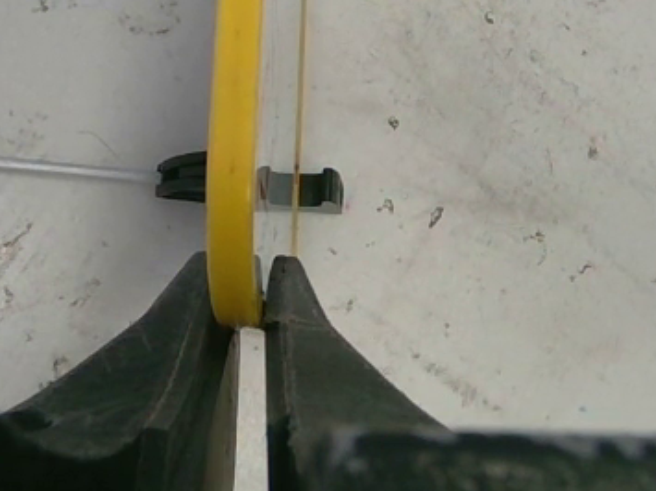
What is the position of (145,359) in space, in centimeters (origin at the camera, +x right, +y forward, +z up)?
(-2.1, 9.3, -1.3)

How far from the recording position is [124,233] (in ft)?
0.973

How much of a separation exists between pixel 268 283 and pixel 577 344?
28.1 cm

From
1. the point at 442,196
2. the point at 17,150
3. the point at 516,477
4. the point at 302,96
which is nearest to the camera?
the point at 516,477

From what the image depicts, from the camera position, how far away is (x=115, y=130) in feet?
0.983

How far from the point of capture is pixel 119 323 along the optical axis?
29.3cm

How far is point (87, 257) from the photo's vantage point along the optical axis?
29.0cm

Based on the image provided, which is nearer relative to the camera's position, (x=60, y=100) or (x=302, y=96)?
(x=60, y=100)

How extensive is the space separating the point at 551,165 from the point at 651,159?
0.204 ft

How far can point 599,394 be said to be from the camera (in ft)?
1.234

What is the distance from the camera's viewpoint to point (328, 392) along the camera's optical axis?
8.5 cm

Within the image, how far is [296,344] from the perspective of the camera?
0.099m

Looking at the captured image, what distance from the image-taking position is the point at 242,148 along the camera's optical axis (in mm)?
95

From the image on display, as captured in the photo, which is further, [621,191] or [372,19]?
[621,191]

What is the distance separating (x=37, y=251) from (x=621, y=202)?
0.271 meters

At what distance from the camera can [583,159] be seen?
389 mm

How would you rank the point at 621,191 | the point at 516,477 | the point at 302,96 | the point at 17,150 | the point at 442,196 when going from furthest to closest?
the point at 621,191 → the point at 442,196 → the point at 302,96 → the point at 17,150 → the point at 516,477

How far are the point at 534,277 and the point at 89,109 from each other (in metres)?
0.208

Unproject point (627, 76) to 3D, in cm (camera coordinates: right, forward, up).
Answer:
(15.0, 40.6, 8.5)

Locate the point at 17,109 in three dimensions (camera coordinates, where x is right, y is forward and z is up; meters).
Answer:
(-0.115, 0.285, 0.050)

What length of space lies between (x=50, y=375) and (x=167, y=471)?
23.2 centimetres

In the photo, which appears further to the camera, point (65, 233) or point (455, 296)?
point (455, 296)

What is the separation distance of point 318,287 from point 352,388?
0.239 m
